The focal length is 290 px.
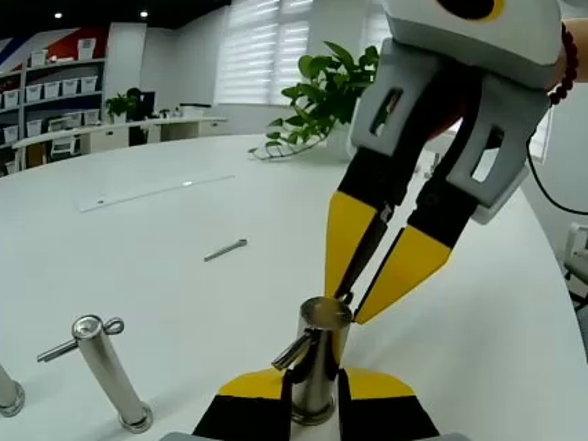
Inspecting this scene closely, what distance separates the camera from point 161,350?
14.9 centimetres

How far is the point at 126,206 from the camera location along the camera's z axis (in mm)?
363

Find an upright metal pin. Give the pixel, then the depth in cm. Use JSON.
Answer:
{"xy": [320, 343], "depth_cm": 9.9}

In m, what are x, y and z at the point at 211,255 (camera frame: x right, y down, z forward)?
(-0.075, 0.031, 0.257)

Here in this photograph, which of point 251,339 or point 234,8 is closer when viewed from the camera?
point 251,339

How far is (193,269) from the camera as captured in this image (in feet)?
0.776

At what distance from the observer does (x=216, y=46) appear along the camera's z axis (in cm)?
396.9

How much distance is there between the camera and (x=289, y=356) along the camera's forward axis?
0.093 m

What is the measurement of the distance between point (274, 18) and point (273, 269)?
3.921 m

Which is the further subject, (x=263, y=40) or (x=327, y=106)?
(x=263, y=40)

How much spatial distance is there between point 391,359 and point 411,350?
1.7cm

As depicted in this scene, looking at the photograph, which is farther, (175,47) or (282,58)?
(175,47)

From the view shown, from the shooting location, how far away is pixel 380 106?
0.386 feet

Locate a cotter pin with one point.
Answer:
(291, 352)

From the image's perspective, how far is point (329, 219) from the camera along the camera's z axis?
0.120 meters

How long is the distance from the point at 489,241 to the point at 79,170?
86.9cm

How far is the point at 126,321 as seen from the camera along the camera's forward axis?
0.166 m

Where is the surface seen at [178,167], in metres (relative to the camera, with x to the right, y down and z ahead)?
(-0.254, -0.119, 0.599)

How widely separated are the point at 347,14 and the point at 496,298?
3146 millimetres
